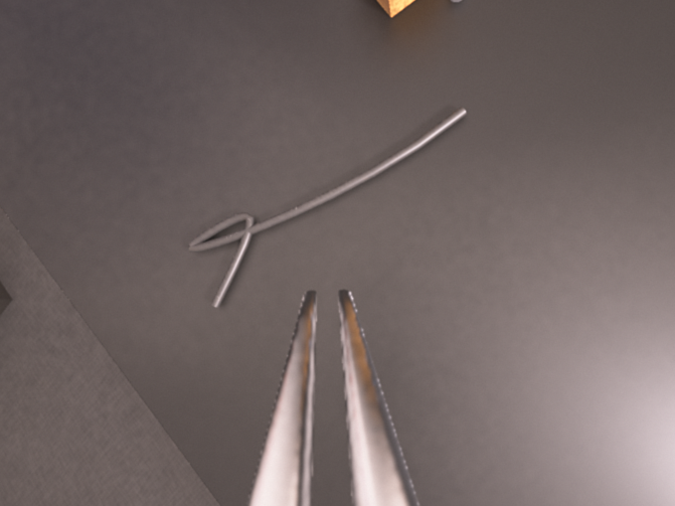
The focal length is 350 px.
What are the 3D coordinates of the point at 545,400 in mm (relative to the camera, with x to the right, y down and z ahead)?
(125, 89, 217)

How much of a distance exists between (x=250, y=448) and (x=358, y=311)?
0.128 m

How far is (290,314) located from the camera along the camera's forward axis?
266mm

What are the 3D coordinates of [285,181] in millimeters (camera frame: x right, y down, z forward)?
(-43, -58, 284)

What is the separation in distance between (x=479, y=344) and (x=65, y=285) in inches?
14.10

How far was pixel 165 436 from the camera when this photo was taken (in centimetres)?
115.2

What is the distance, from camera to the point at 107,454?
1.195 metres

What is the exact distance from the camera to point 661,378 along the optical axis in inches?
8.09

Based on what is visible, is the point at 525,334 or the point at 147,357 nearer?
the point at 525,334

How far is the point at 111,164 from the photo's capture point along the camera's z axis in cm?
33.2

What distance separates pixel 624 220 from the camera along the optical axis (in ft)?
0.728

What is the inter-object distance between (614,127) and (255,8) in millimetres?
300

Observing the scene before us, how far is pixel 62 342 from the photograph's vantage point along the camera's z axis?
1.315 meters

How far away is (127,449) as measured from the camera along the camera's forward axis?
117.9 cm

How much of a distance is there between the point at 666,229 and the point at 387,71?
0.210 meters

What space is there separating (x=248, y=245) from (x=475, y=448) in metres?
0.211

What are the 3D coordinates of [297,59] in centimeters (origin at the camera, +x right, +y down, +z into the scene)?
(-3.5, -16.3, 29.8)

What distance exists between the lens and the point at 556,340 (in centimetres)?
22.1

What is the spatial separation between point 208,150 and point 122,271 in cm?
13.2
